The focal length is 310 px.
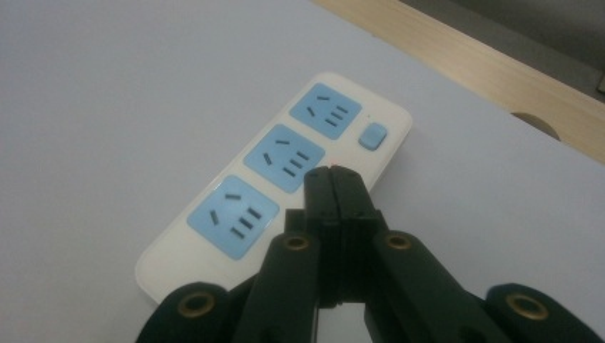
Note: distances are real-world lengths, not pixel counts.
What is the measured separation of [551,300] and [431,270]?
0.067 feet

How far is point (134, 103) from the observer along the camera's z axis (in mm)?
225

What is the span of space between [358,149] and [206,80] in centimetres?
13.5

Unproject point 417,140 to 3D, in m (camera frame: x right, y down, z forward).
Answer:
(0.083, -0.022, 0.223)

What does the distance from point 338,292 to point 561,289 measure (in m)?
0.174

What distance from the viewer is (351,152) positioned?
0.179 metres

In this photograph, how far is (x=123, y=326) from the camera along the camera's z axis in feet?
0.510

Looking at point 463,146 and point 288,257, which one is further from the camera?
point 463,146

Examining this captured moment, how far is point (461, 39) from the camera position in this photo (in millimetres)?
317

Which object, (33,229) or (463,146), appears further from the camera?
(463,146)

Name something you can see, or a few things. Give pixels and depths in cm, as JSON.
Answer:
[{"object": "blue switch", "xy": [371, 135], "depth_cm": 18.4}, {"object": "strip", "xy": [281, 186], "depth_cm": 16.5}]

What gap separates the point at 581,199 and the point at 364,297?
0.214 m

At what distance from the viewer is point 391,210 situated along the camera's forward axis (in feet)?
0.639

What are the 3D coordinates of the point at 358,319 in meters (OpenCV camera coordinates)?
(0.030, 0.078, 0.163)

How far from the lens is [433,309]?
0.169 ft

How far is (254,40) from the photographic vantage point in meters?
0.265

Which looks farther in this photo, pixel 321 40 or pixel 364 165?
pixel 321 40

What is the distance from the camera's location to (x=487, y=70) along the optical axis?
29.5 centimetres
